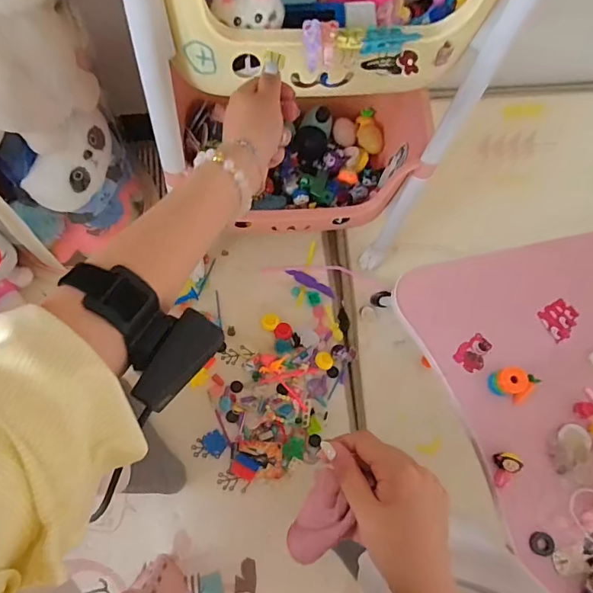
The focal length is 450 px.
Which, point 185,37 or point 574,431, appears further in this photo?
point 574,431

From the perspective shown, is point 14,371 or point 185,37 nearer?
point 14,371

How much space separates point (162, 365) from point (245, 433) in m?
0.492

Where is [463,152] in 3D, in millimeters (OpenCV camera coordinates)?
(327, -280, 973)

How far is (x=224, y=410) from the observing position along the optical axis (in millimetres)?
747

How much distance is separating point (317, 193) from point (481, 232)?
50.0 cm

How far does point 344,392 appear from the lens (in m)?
0.785

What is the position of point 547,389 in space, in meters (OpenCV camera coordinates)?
(0.291, 0.112, 0.550)

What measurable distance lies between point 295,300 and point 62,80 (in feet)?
1.571

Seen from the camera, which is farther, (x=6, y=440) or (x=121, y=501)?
(x=121, y=501)

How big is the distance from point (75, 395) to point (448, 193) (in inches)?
36.95

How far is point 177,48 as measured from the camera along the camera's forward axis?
1.510ft

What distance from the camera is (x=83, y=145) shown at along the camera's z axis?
0.582 meters

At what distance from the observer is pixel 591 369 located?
571 millimetres

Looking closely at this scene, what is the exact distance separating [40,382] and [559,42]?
98.9cm

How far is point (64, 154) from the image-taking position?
1.858 ft

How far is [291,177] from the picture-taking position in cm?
76.7

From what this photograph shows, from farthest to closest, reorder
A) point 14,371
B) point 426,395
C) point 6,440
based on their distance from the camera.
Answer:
point 426,395 → point 14,371 → point 6,440

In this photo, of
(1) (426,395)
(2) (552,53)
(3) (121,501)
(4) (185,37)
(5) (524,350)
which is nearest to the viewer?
(4) (185,37)

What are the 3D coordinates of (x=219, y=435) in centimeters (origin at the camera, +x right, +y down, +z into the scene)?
(-13.3, 23.8, 73.5)

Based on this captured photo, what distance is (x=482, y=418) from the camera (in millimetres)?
529

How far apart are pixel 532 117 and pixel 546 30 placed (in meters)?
0.152

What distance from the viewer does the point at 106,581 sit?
63.6cm
